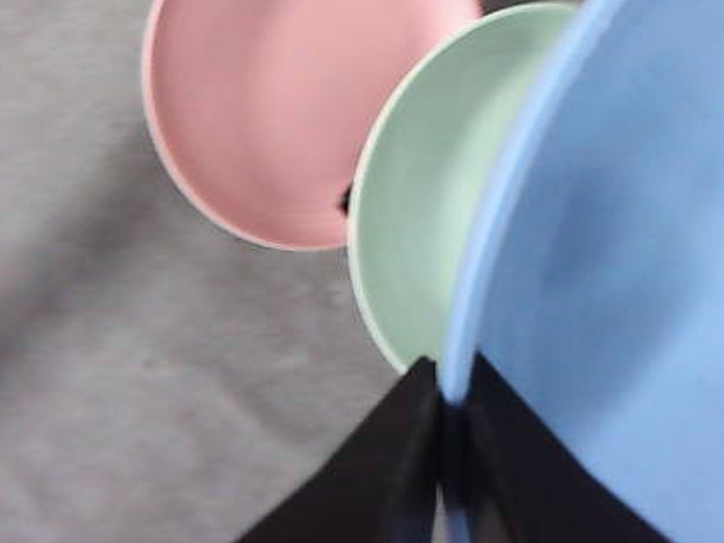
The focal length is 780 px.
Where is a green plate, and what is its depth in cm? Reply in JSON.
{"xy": [439, 131], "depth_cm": 36.9}
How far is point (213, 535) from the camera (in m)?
0.443
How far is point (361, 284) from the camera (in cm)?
33.8
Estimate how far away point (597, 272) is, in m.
0.145
